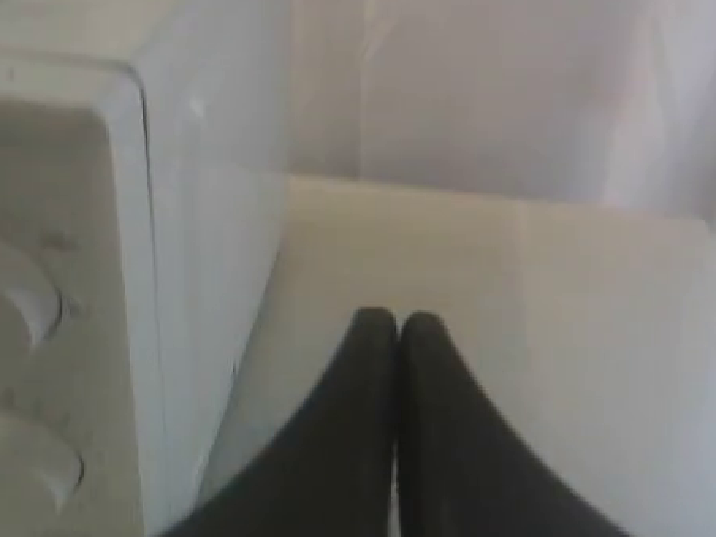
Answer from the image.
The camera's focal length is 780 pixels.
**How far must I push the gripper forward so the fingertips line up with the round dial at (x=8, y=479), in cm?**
13.3

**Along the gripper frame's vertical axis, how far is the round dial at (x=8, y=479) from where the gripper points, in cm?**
down: 14.0

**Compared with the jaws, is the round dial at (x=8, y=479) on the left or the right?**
left

